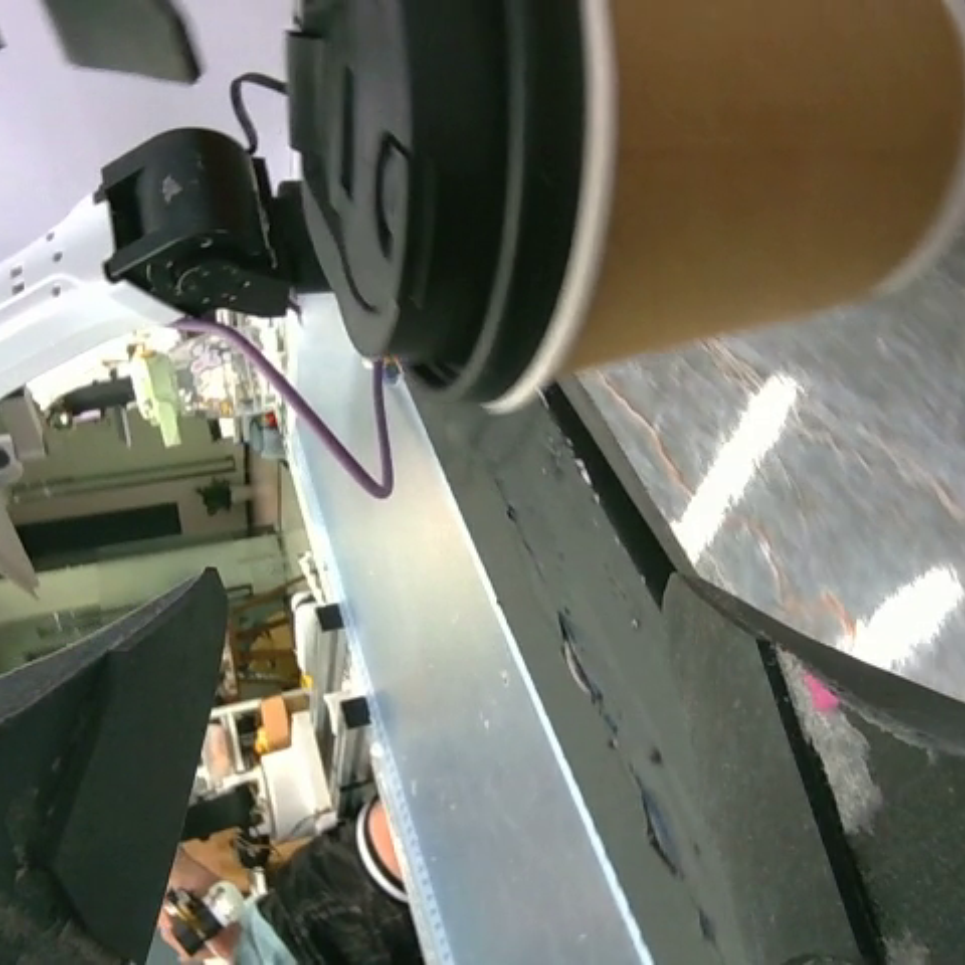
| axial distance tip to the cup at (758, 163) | 2.8 centimetres |
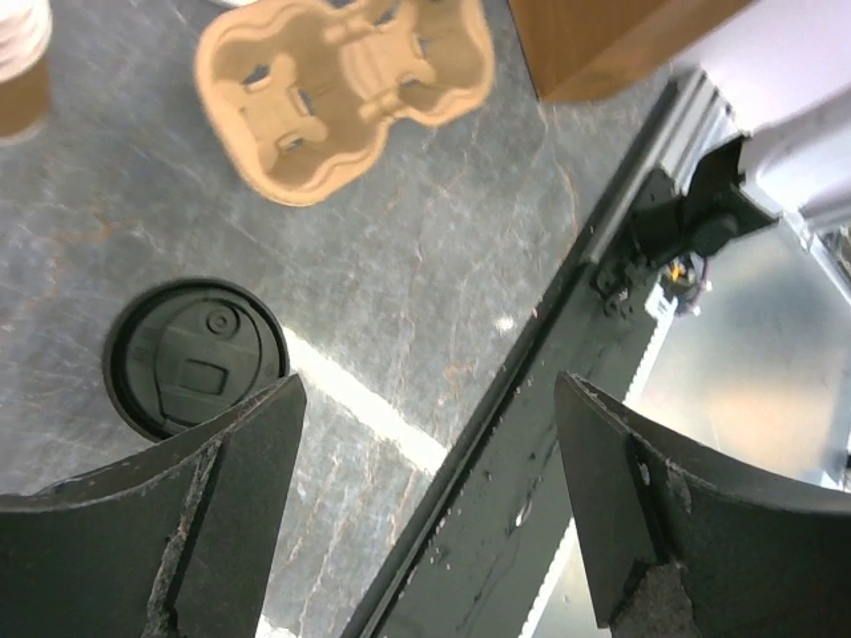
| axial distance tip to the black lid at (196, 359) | 6.6 centimetres |
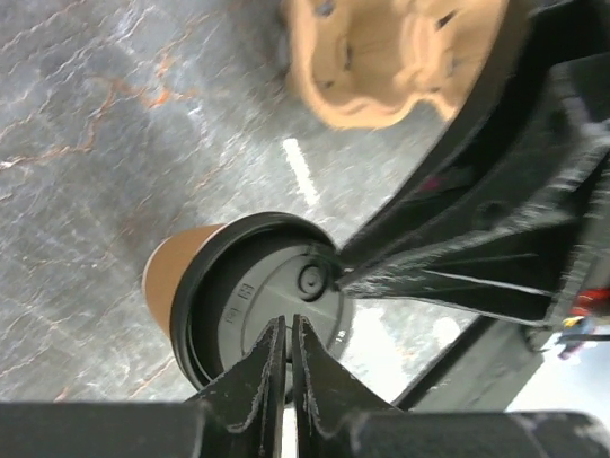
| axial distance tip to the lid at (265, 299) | 2.0 centimetres |
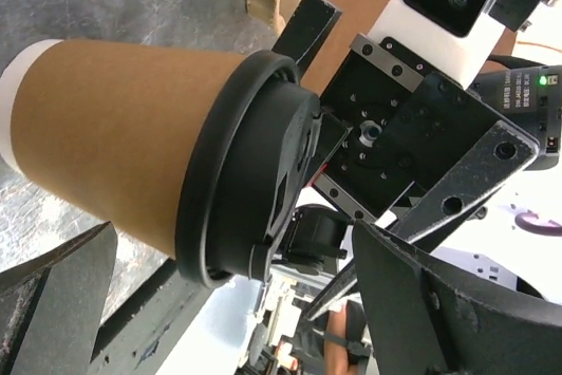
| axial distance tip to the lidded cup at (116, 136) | 1.2 centimetres |
